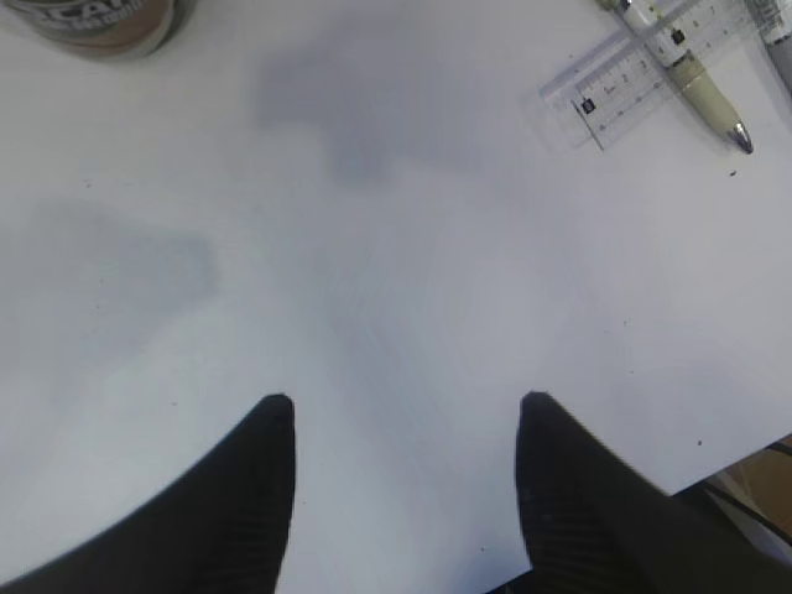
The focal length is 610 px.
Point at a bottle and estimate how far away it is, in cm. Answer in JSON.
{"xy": [87, 27], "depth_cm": 18.6}
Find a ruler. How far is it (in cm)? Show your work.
Pixel: (600, 98)
Edge pixels: (624, 29), (674, 95)
Size in pixels = √((674 − 624)² + (95 − 29)²) = 83 px
Real size ≈ 3.7 cm
Depth = focal length × real size / size in pixels = 610 × 3.7 / 83 = 27.2 cm
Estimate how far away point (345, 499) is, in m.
0.259
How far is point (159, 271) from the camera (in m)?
0.238
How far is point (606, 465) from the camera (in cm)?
9.0
